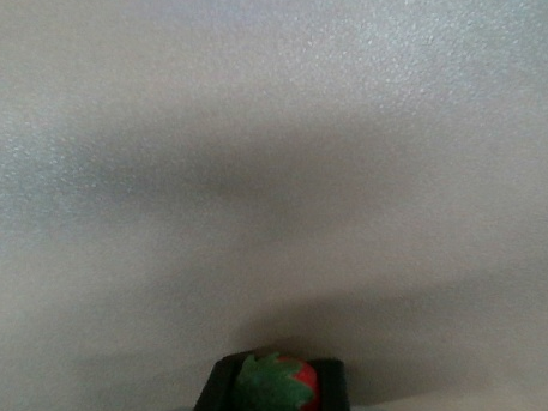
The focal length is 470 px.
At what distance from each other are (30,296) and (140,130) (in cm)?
6.7

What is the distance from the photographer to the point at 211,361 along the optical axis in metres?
0.155

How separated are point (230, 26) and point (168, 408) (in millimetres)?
125

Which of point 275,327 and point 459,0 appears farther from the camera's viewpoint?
point 275,327

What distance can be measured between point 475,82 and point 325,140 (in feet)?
0.149

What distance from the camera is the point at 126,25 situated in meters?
0.134

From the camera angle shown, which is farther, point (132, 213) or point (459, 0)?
point (132, 213)

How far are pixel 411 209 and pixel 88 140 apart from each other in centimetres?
9.9

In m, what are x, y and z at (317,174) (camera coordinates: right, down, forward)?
(0.013, -0.009, 0.138)

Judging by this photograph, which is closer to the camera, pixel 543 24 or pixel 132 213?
pixel 543 24

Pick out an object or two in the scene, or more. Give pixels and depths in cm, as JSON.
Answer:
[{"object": "strawberry", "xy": [274, 406], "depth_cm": 13.0}]

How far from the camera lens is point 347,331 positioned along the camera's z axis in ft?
0.484

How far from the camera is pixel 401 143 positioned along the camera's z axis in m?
0.133

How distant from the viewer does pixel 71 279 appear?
153 millimetres

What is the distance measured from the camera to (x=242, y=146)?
0.138 meters

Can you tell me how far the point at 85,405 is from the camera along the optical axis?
0.535 feet

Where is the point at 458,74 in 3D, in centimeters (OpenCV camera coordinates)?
(5.2, -3.7, 12.7)

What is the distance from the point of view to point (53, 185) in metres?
0.147
